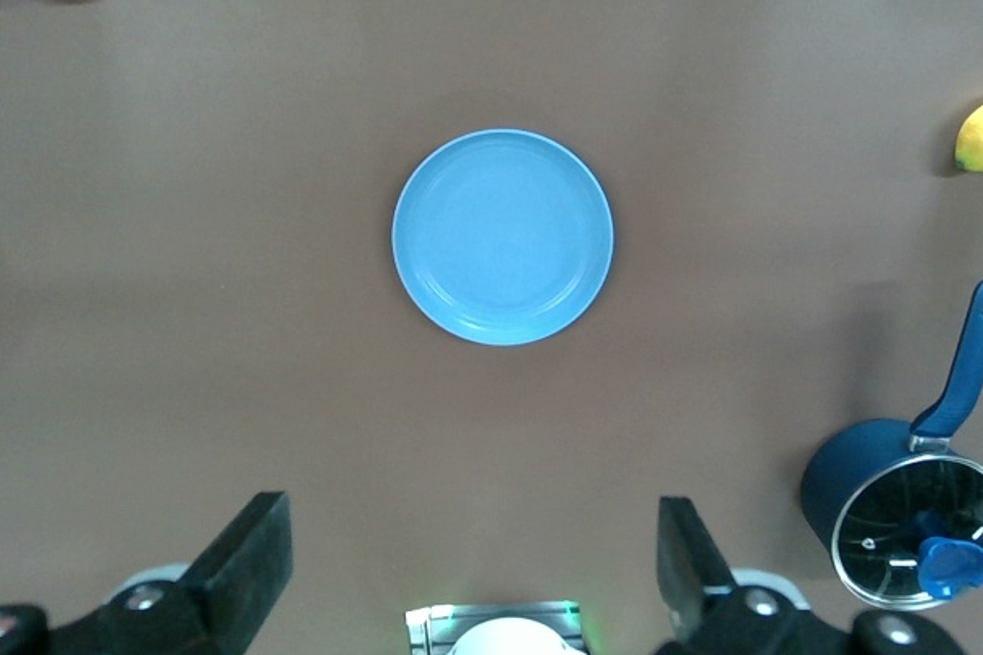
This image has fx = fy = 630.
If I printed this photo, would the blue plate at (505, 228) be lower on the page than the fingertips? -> No.
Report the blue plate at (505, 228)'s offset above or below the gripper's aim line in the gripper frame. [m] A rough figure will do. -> Shift 0.06 metres up to line up.
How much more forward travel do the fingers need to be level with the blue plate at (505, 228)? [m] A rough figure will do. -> That'd be 0.43 metres.
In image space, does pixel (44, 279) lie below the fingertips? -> No.
